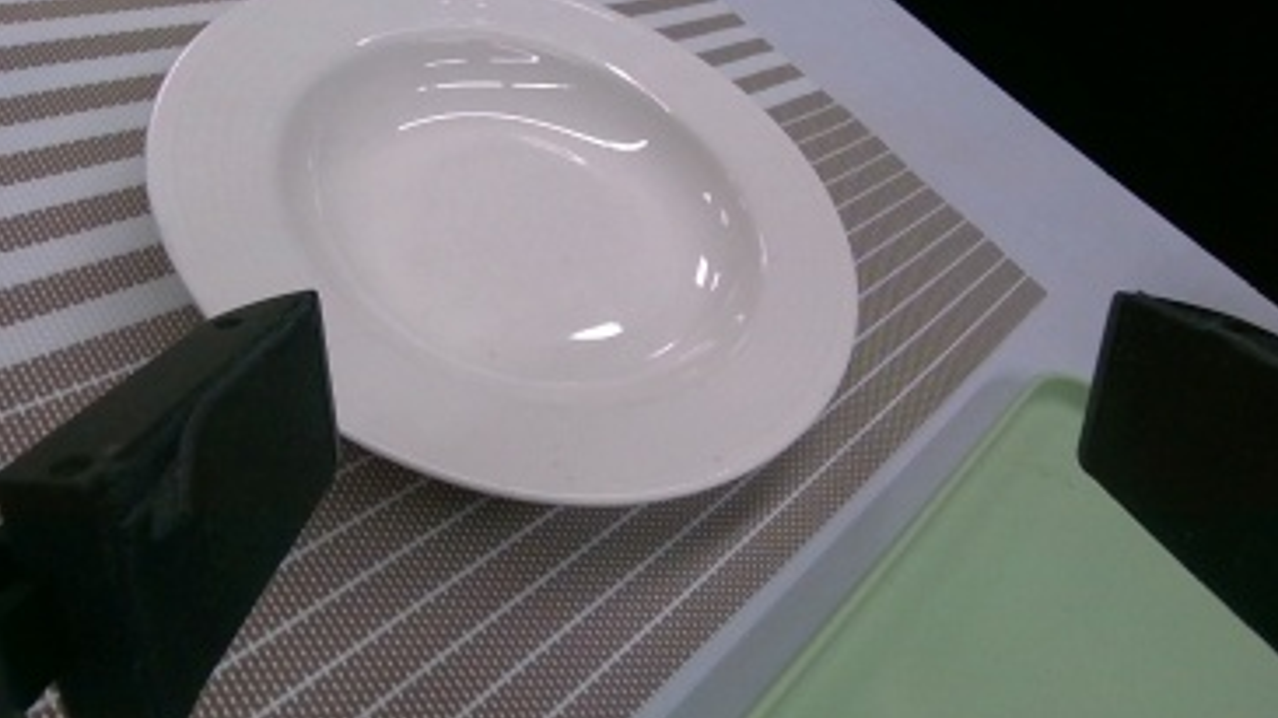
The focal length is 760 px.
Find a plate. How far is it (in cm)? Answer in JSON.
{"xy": [449, 152], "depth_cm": 26.3}
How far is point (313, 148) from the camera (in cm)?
22.6
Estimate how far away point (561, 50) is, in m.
0.291
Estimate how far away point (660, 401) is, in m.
0.209
